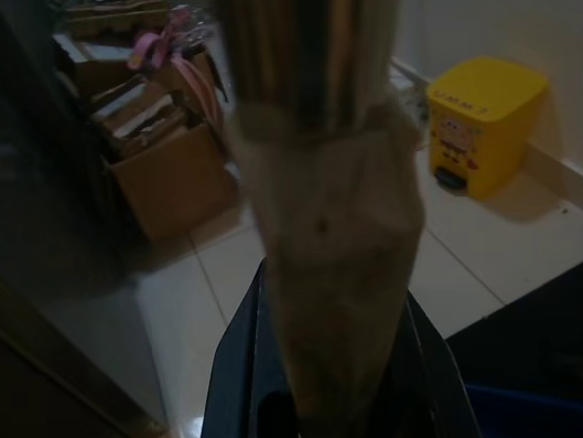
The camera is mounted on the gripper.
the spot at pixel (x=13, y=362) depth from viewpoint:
0.61 m
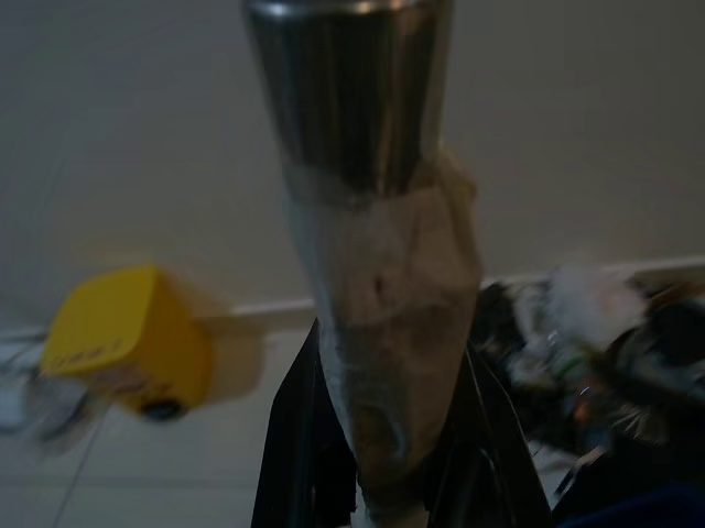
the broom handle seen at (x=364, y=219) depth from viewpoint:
0.06 m
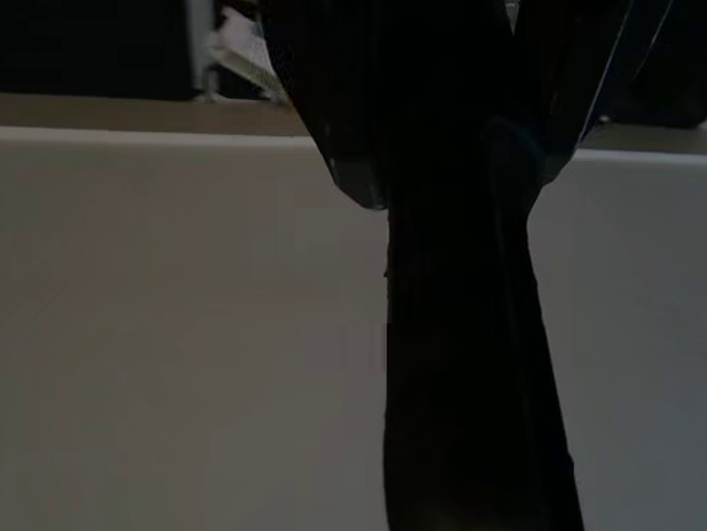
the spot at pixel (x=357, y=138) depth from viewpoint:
0.08 m
